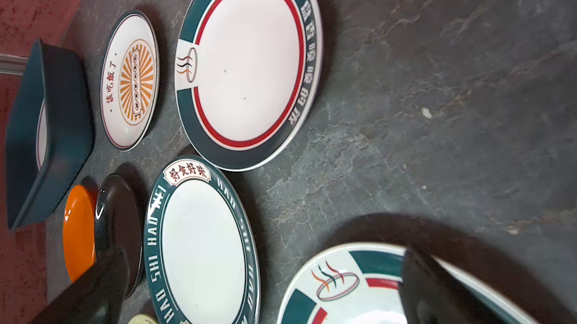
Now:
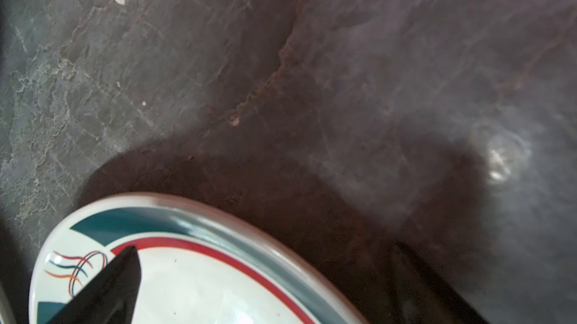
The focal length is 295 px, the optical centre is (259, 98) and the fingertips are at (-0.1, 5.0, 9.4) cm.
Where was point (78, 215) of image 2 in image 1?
[360, 246]
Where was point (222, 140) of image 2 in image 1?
[494, 240]
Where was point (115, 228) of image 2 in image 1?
[380, 265]
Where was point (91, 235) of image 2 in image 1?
[359, 262]
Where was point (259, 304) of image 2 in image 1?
out of view
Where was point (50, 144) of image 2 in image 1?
[325, 183]
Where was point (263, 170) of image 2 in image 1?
[532, 277]
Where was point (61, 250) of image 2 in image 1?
[330, 263]
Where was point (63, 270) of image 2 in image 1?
[322, 275]
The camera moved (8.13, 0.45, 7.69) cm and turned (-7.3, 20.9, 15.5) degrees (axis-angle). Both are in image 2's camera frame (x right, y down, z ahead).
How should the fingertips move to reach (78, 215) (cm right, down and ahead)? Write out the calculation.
Same point in image 1: (360, 246)
Lens distortion: small
Corrected for the turn = (360, 246) rotated by (7.3, -20.9, -15.5) degrees = (274, 179)
Shift in x = 274 - 78 = 196 px
Pixels from centre = 274 - 259 = 15 px
Depth = (focal length × move right - pixels from centre × move ahead) / shift = (295 × 8.13 - 15 × 7.69) / 196 = (2398.35 - 115.35) / 196 = 2283 / 196 = 11.6 cm
Right of the camera ≈ -7.1 cm
Down from the camera ≈ 4.4 cm
From the fingertips = (right, down, depth) - fingertips = (-7.1, 4.4, 11.6) - (-0.1, 5.0, 9.4) = (-7.0, -0.6, 2.2) cm
If I closed now, would that point be between the fingertips? no
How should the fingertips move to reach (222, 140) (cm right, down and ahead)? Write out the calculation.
Same point in image 1: (494, 240)
Lens distortion: small
Corrected for the turn = (494, 240) rotated by (7.3, -20.9, -15.5) degrees = (366, 135)
Shift in x = 366 - 222 = 144 px
Pixels from centre = 366 - 259 = 107 px
Depth = (focal length × move right - pixels from centre × move ahead) / shift = (295 × 8.13 - 107 × 7.69) / 144 = (2398.35 - 822.83) / 144 = 1575.52 / 144 = 10.9 cm
Right of the camera = (x - centre x) × depth / focal length = (222 - 259) × 10.9 / 295 = -1.4 cm
Down from the camera = (y - centre y) × depth / focal length = (140 - 98) × 10.9 / 295 = 1.6 cm
From the fingertips = (right, down, depth) - fingertips = (-1.4, 1.6, 10.9) - (-0.1, 5.0, 9.4) = (-1.3, -3.4, 1.5) cm
If I closed now, would that point be between the fingertips? no
